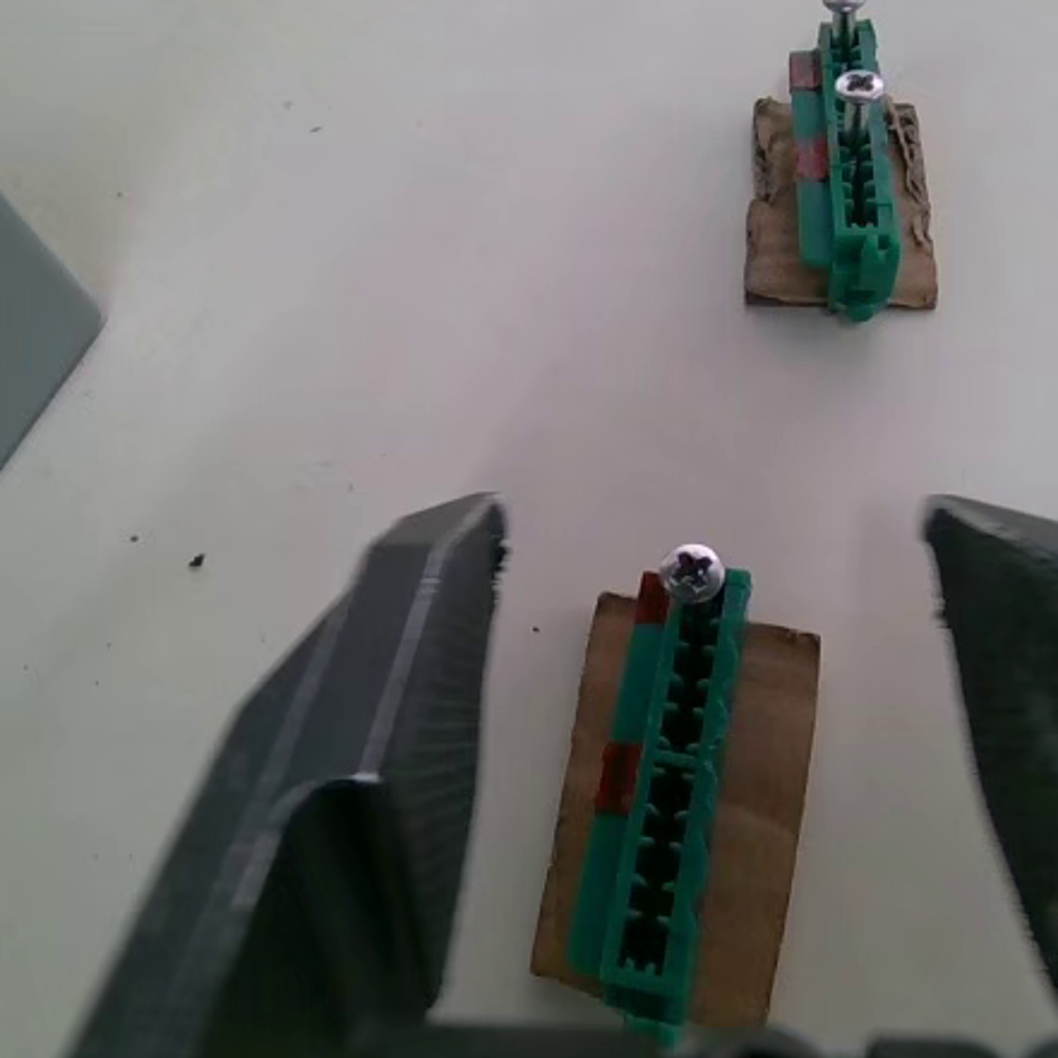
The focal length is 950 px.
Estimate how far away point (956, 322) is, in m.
0.136
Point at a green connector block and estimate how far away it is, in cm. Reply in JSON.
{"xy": [850, 238], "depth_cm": 12.7}
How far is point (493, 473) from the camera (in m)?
0.131
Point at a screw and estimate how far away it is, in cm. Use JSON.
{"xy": [689, 572], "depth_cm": 10.3}
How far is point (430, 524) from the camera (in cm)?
8.7
